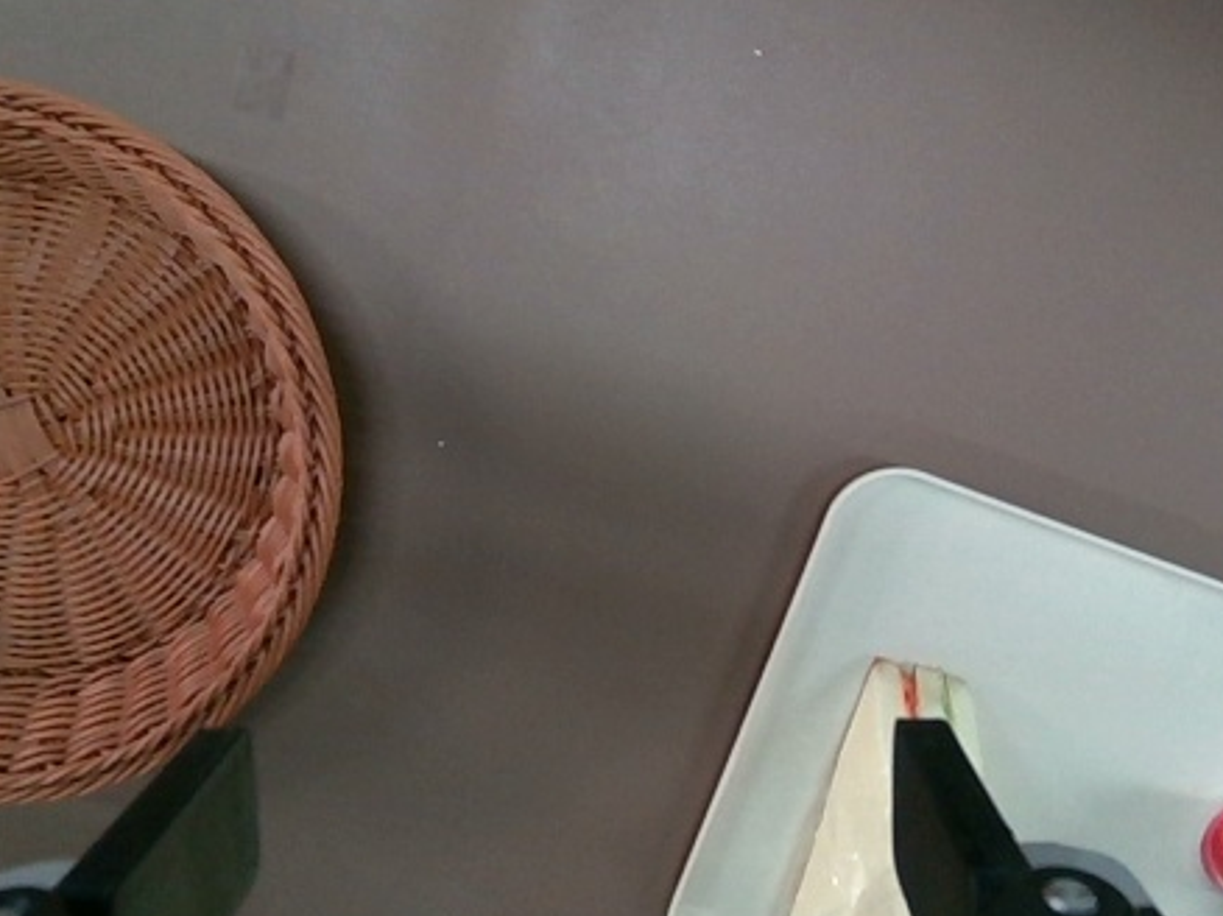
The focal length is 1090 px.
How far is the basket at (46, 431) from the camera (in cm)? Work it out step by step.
Physical size ~ 28.6 cm
Edge pixels: (43, 90), (43, 797)
Apparent size = 797 - 90 = 707 px
Depth = focal length * physical size / apparent size = 1090 * 28.6 / 707 = 44.1 cm
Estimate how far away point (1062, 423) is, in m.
0.50
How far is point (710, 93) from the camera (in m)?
0.48
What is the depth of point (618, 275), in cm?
48.5
